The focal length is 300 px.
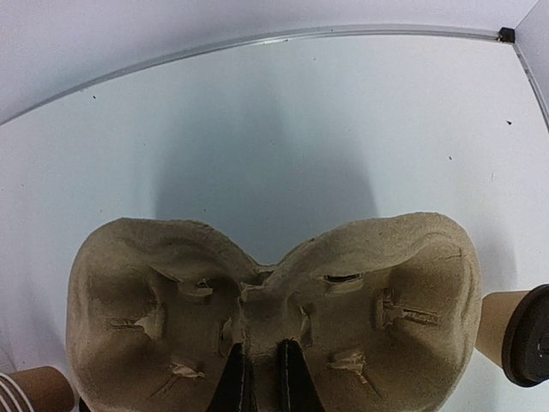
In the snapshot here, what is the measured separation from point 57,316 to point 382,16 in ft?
1.817

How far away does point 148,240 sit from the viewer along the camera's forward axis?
0.107 metres

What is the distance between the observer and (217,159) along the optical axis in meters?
0.294

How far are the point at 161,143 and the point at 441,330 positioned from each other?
0.302 meters

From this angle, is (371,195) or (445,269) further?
(371,195)

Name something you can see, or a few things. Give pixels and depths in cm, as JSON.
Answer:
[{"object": "brown pulp cup carrier", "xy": [274, 291], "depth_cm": 8.9}]

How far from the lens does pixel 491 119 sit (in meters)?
0.277

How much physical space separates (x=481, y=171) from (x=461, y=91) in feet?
0.333

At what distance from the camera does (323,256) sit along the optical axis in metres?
0.095

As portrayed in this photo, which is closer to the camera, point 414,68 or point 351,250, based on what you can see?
point 351,250

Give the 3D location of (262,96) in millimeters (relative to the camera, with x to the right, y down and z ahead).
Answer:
(-6, -118, 302)

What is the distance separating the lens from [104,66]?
0.327 meters

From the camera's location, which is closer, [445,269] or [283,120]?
[445,269]

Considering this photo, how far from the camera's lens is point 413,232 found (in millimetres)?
103

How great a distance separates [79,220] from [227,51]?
0.873ft

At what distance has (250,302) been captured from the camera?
88 millimetres

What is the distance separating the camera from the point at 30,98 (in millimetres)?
333

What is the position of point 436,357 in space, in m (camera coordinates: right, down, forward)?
(0.083, 0.075, 0.117)
